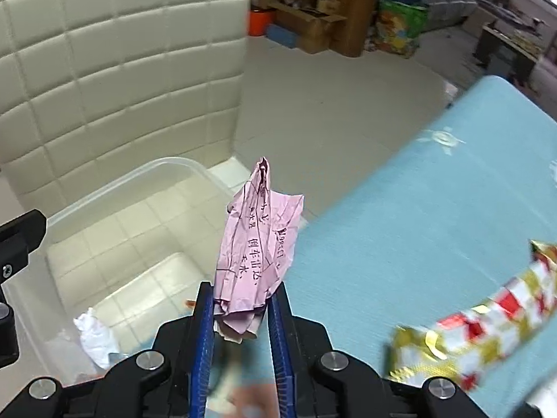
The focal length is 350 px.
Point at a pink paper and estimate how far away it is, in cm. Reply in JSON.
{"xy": [262, 225], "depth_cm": 12.4}
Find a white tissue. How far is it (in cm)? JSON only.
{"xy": [98, 340], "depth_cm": 39.9}
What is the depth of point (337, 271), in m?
0.177
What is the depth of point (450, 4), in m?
2.597
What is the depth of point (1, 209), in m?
1.084
